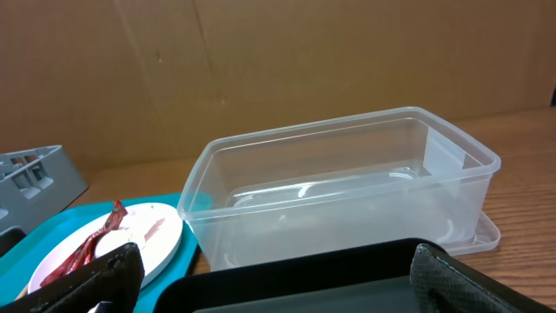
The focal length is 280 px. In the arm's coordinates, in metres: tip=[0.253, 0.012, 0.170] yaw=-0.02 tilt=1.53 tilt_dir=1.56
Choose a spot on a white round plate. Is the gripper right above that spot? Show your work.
White round plate: pixel (157, 218)
Where the gripper would land: below the picture
Error right in the picture ≈ -0.213 m
Error up in the picture ≈ 0.265 m
Picture right, in the arm's axes = (cos(yaw), sin(yaw)) = (cos(-0.02), sin(-0.02)) = (1.000, -0.020)
Picture up, in the arm's axes = (-sin(yaw), cos(yaw)) = (0.020, 1.000)
Move = error right × picture right + error up × picture up = -0.213 × (1.000, -0.020) + 0.265 × (0.020, 1.000) = (-0.208, 0.269) m
Goal = tip + move = (0.253, 0.012) + (-0.208, 0.269) = (0.045, 0.281) m
Length of the move = √((-0.208)² + 0.269²) = 0.340 m
Lined up (within 0.02 m)? 0.340 ≥ 0.02, so no
